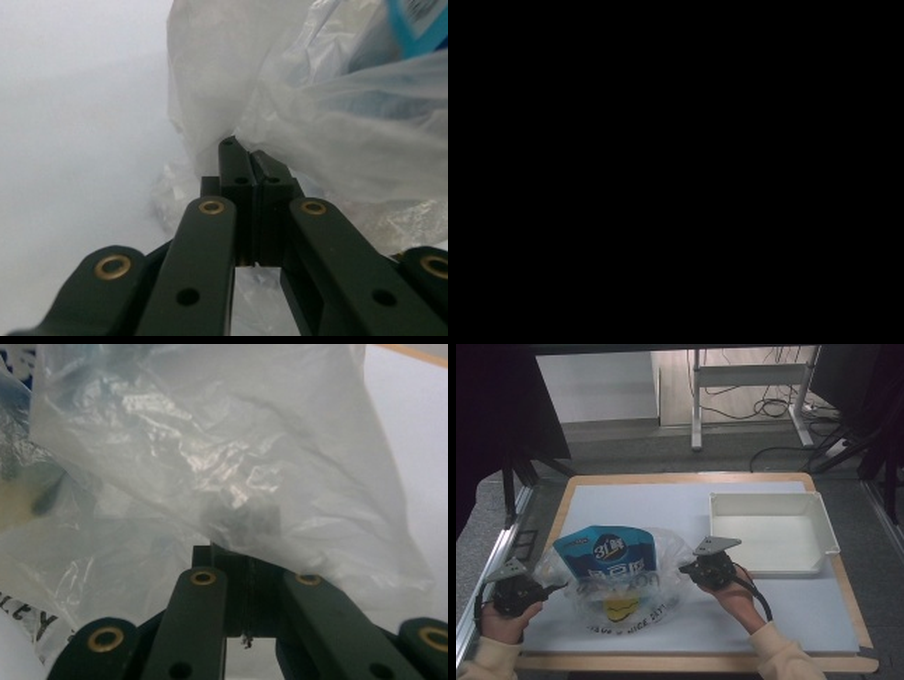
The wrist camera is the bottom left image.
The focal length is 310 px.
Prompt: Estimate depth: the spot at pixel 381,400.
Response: Approximately 30.4 cm

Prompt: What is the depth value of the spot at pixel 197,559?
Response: Approximately 9.0 cm

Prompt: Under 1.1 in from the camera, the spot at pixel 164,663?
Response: No

